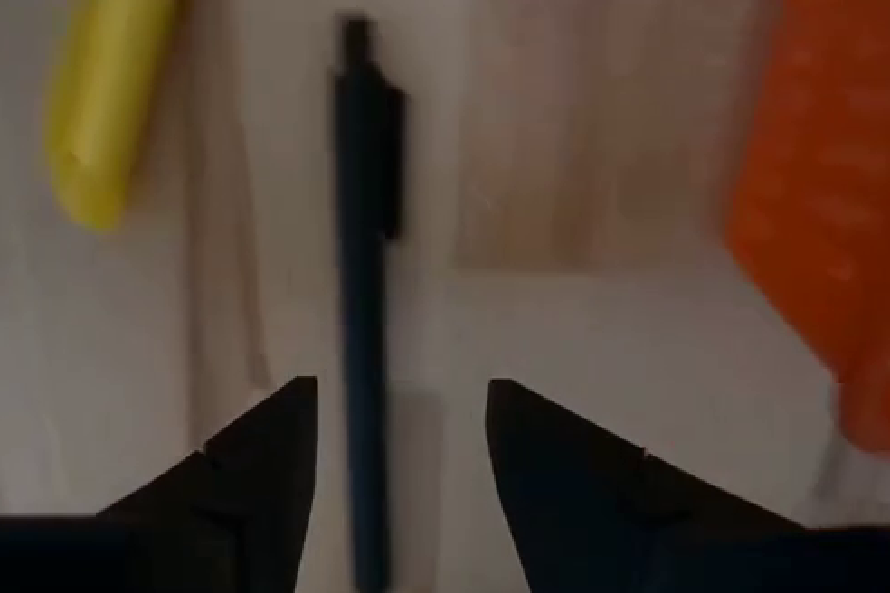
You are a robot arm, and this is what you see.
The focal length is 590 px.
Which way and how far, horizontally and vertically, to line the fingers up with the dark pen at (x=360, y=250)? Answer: Go 0.010 m to the left and 0.025 m up.
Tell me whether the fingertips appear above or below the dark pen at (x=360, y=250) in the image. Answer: The fingertips appear below the dark pen at (x=360, y=250) in the image.
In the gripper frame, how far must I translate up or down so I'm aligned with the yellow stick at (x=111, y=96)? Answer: I'd say 0.055 m up.
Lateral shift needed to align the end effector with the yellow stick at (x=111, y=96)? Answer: For the yellow stick at (x=111, y=96): 0.056 m to the left.
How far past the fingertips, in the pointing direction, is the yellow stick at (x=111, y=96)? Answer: The yellow stick at (x=111, y=96): 0.017 m.
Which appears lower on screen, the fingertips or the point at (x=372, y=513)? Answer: The point at (x=372, y=513) is lower in the shot.
